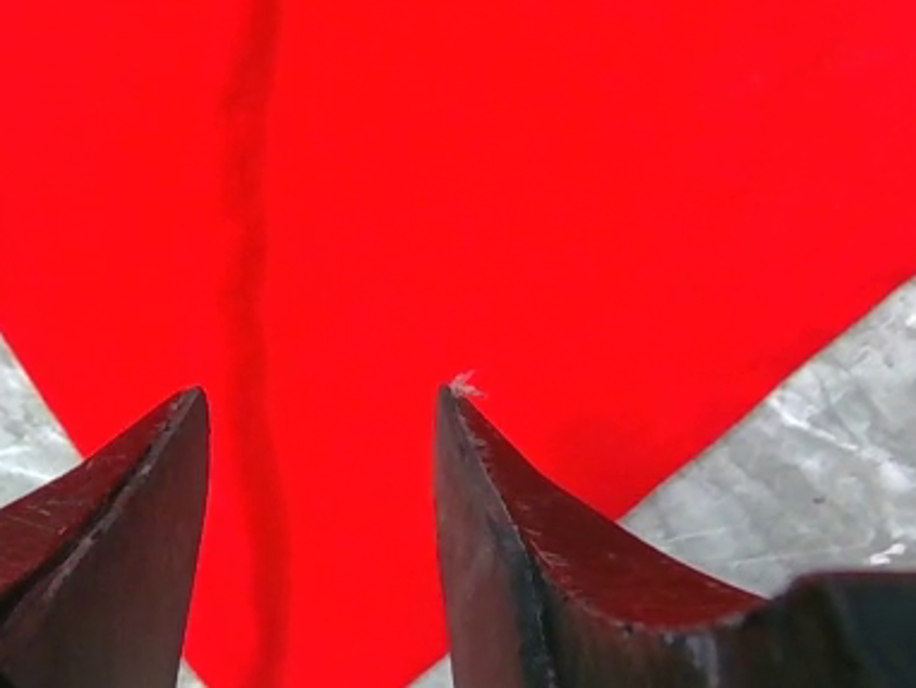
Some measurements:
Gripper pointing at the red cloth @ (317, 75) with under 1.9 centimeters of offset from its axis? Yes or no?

no

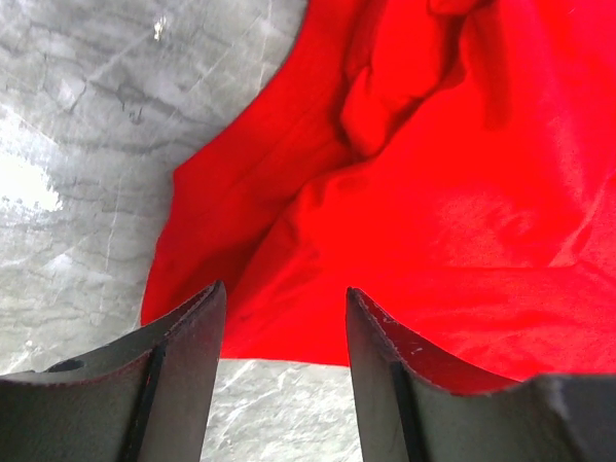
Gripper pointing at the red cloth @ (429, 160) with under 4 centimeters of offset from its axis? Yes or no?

no

